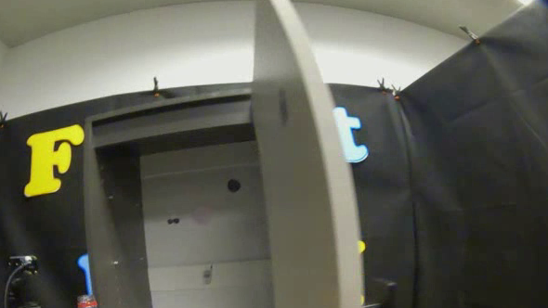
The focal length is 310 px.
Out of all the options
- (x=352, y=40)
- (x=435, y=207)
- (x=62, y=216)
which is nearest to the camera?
(x=62, y=216)

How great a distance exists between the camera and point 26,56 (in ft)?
4.173

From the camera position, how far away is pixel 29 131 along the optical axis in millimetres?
930

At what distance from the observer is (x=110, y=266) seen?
458 millimetres

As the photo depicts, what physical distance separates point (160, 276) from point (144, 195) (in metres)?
0.255

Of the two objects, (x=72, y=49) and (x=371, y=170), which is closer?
(x=371, y=170)

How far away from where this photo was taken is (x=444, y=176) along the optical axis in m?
0.956

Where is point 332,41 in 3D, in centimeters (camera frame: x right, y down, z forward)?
(33.4, -69.8, 147.7)

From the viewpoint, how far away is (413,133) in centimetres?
115.3

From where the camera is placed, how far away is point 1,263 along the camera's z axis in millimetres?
643

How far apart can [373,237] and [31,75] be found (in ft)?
6.125

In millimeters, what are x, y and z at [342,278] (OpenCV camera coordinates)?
(41, 75, 148)

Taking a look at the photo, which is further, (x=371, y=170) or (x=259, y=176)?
(x=371, y=170)

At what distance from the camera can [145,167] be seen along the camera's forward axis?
771 mm

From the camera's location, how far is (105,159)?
0.559m

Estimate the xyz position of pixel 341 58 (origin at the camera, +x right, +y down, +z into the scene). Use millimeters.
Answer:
(348, -546, 1389)

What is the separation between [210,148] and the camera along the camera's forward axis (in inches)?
32.25

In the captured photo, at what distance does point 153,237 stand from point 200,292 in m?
0.203

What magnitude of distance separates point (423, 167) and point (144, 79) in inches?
48.47

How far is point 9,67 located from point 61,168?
1.123 meters

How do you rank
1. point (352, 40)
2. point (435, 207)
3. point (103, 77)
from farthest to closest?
point (352, 40), point (103, 77), point (435, 207)

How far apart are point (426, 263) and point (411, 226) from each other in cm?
15.9

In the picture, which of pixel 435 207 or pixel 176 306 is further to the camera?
pixel 435 207
